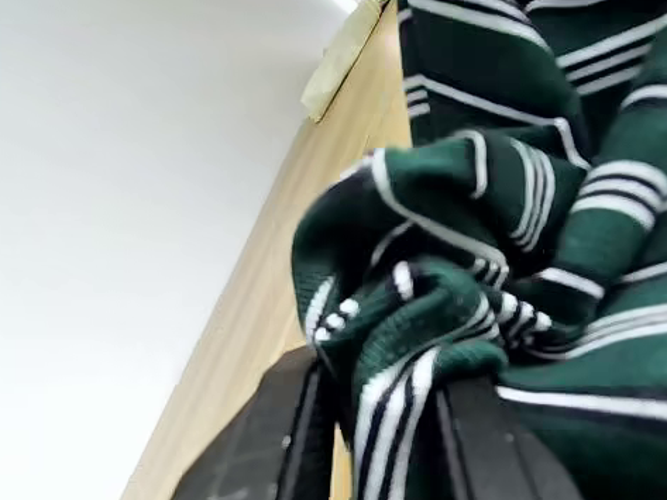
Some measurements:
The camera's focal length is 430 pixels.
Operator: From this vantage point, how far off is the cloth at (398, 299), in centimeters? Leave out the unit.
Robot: 7.3
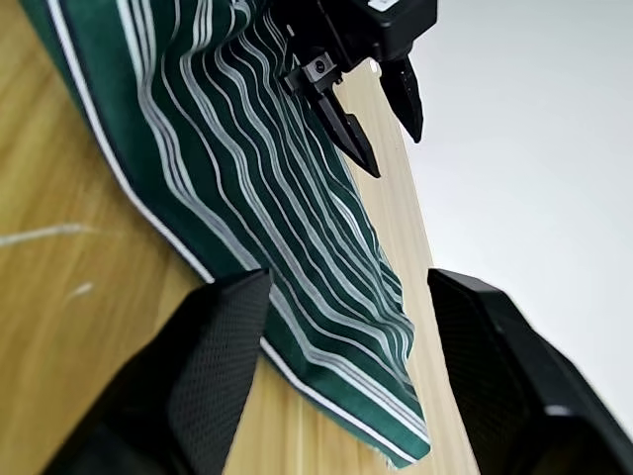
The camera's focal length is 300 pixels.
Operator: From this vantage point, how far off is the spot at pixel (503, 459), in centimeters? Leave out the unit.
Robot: 6.1
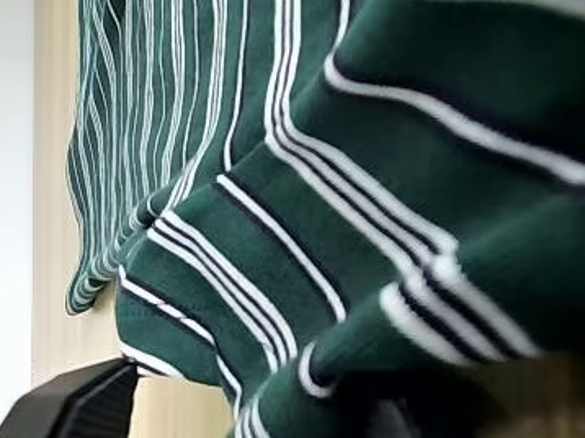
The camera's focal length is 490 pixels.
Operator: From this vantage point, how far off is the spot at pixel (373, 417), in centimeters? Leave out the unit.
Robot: 7.4
